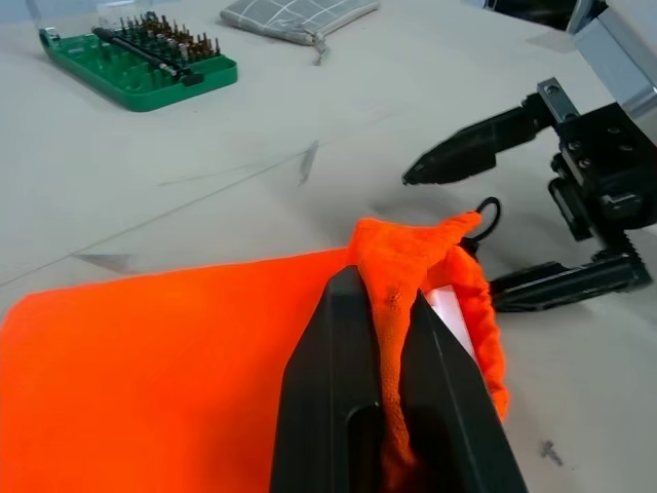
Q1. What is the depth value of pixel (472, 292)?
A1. About 127 mm

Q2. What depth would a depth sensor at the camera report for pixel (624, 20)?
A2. About 134 mm

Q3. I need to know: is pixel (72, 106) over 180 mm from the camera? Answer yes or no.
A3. Yes

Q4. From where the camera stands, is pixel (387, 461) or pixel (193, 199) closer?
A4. Pixel (387, 461)

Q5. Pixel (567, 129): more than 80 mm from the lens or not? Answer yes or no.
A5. Yes

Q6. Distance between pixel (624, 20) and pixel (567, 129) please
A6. About 53 mm

